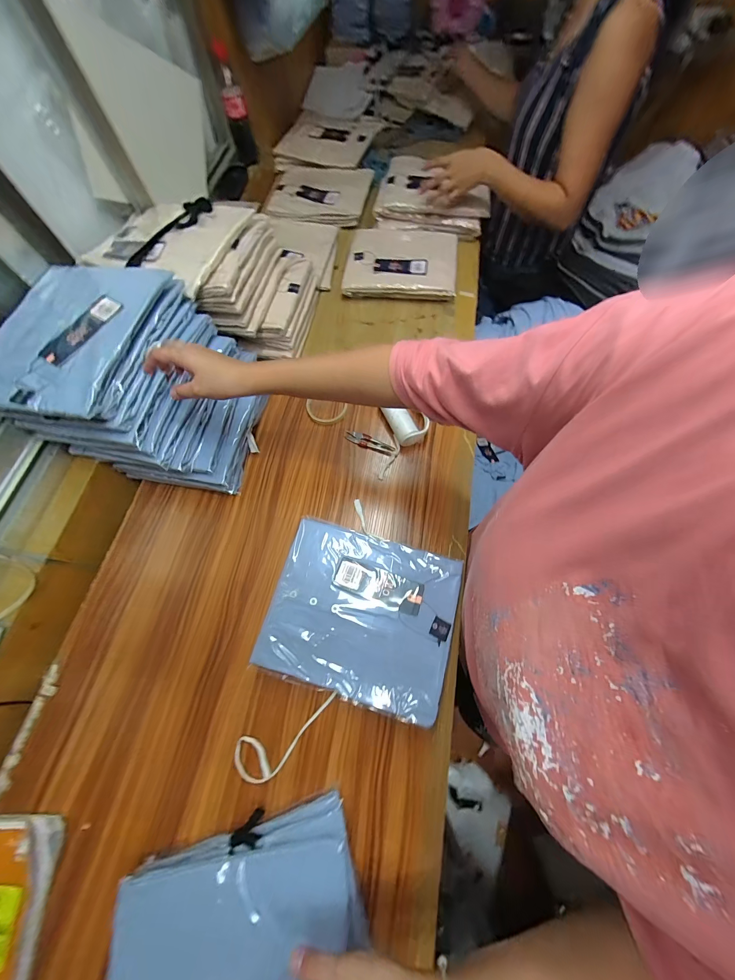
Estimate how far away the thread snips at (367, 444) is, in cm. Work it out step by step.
Edges: (345, 435), (396, 451)
Real span ≈ 10.3 cm
Apparent span = √((396 − 345)² + (451 − 435)²) = 53 px
Focal length ≈ 310 px
Depth = focal length × real span / apparent span = 310 × 10.3 / 53 = 60.2 cm
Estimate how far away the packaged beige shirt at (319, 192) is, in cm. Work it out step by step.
Edges: (273, 183), (368, 199)
Real span ≈ 26.1 cm
Apparent span = √((368 − 273)² + (199 − 183)²) = 96 px
Depth = focal length × real span / apparent span = 310 × 26.1 / 96 = 84.3 cm
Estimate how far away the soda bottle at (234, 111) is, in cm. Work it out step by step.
Edges: (219, 40), (249, 166)
Real span ≈ 31.6 cm
Apparent span = √((249 − 219)² + (166 − 40)²) = 130 px
Depth = focal length × real span / apparent span = 310 × 31.6 / 130 = 75.4 cm
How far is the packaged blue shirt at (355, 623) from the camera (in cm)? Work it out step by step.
Edges: (272, 596), (450, 647)
Real span ≈ 26.0 cm
Apparent span = √((450 − 272)² + (647 − 596)²) = 185 px
Depth = focal length × real span / apparent span = 310 × 26.0 / 185 = 43.6 cm
